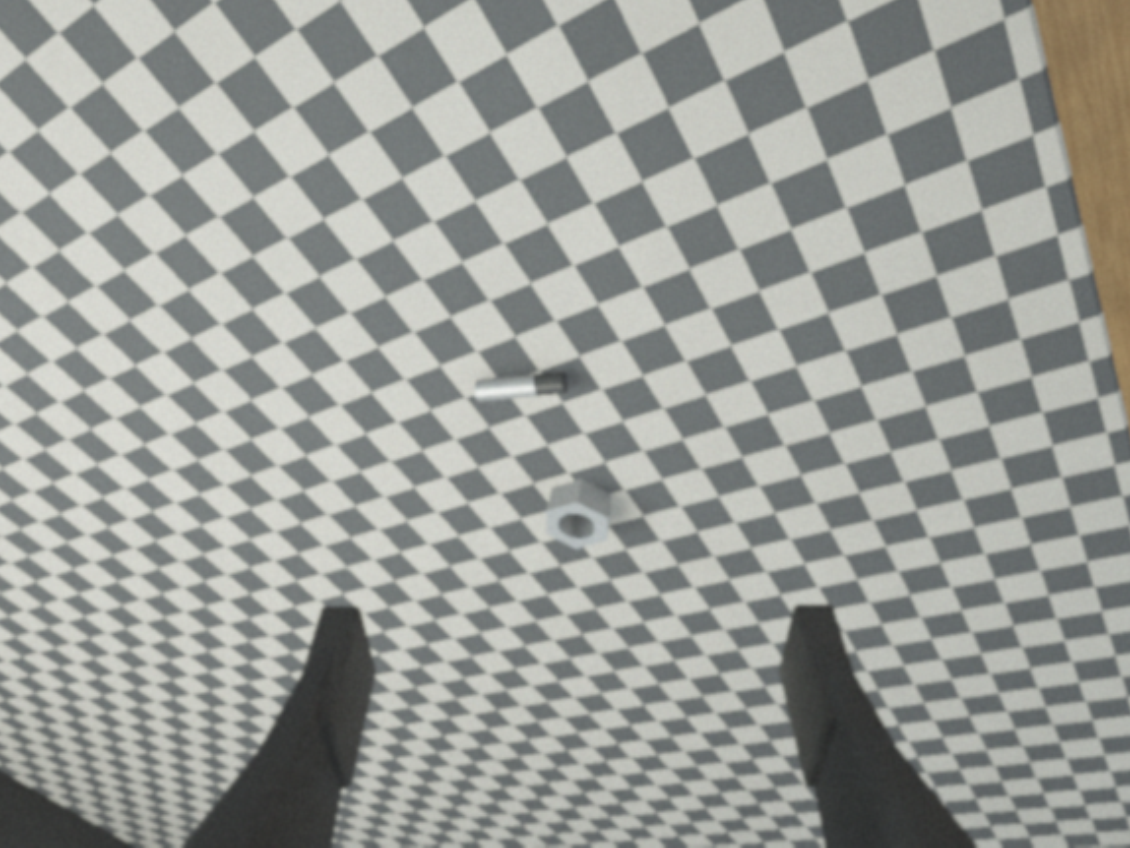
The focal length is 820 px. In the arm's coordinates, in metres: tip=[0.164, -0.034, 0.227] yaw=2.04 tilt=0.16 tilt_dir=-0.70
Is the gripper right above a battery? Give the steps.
Battery: at (520, 386)
Where the gripper would land: (663, 103)
Offset right in the picture: about -0.057 m
Offset up in the picture: about -0.135 m
Picture right, in the arm's axes = (cos(yaw), sin(yaw)) = (cos(2.04), sin(2.04)) = (-0.452, 0.892)
Picture up, in the arm's axes = (-sin(yaw), cos(yaw)) = (-0.892, -0.452)
Move = offset right * picture right + offset up * picture up = -0.057 * (-0.452, 0.892) + (-0.135) * (-0.892, -0.452) = (0.146, 0.010) m
New position = tip + move = (0.164, -0.034) + (0.146, 0.010) = (0.310, -0.024) m
Distance to move = sqrt(0.146^2 + 0.010^2) = 0.146 m
Lined up (within 0.02 m)? 0.146 >= 0.02, so no
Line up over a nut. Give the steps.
Nut: at (577, 524)
Where the gripper would land: (663, 103)
Offset right in the picture: about -0.031 m
Offset up in the picture: about -0.231 m
Picture right, in the arm's axes = (cos(yaw), sin(yaw)) = (cos(2.04), sin(2.04)) = (-0.452, 0.892)
Picture up, in the arm's axes = (-sin(yaw), cos(yaw)) = (-0.892, -0.452)
Move = offset right * picture right + offset up * picture up = -0.031 * (-0.452, 0.892) + (-0.231) * (-0.892, -0.452) = (0.220, 0.077) m
New position = tip + move = (0.164, -0.034) + (0.220, 0.077) = (0.384, 0.043) m
Distance to move = sqrt(0.220^2 + 0.077^2) = 0.233 m
Lined up already (within 0.02 m)? 0.233 >= 0.02, so no
